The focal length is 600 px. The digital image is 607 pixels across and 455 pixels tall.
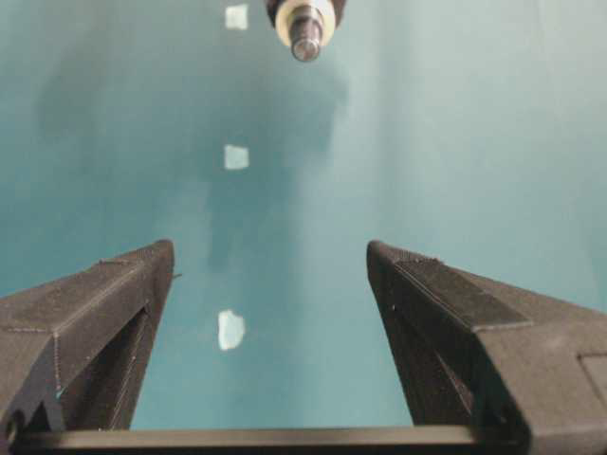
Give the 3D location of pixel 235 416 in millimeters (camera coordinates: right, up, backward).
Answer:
(-24, -83, -258)

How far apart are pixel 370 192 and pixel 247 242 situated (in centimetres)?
6.7

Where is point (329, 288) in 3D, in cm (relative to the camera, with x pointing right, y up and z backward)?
(1.7, -3.0, -28.3)

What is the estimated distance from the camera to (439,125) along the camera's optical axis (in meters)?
0.321

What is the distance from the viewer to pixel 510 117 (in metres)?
0.327

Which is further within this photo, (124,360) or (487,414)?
(124,360)

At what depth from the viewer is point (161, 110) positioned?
31.0 cm

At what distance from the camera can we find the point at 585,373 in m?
0.072

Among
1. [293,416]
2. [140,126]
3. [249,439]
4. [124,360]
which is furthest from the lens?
[140,126]

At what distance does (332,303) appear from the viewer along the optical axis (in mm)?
280

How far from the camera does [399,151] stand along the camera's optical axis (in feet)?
1.027

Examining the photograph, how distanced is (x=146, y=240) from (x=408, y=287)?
19.3 cm

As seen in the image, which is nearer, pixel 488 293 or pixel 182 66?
pixel 488 293

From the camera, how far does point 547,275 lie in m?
0.294

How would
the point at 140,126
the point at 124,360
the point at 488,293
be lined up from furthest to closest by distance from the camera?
the point at 140,126 → the point at 124,360 → the point at 488,293

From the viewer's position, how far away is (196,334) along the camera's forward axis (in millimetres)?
270

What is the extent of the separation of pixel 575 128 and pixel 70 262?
27.0 cm

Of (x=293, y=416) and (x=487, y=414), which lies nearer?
(x=487, y=414)

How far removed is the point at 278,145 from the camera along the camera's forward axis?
0.308m

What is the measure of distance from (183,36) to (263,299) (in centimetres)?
15.3

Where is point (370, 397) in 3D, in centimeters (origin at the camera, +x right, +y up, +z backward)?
(3.4, -7.7, -26.7)

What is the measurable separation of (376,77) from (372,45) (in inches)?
0.82

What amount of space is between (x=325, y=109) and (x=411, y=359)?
21.1 centimetres
